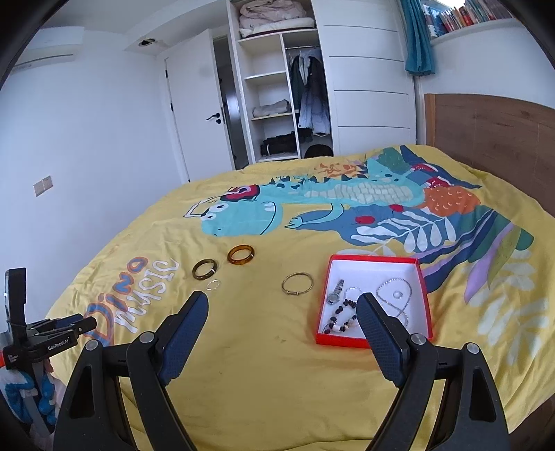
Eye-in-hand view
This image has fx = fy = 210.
Give me the depth of the door located at 197,115.
A. 185.9 cm B. 93.7 cm
=> A
need distance the door located at 197,115 to the open wardrobe located at 284,104
A. 55.5 cm B. 96.3 cm
=> B
What's the camera's distance to the open wardrobe located at 284,104?
A. 159.3 cm B. 1636.1 cm C. 752.6 cm D. 346.2 cm
=> A
closer one? the spot at 148,171 / the red jewelry box located at 422,295
A. the red jewelry box located at 422,295 B. the spot at 148,171
=> A
Given the watch located at 335,295 and the spot at 225,189, return the one closer to the camera.
A. the watch located at 335,295 B. the spot at 225,189
=> A
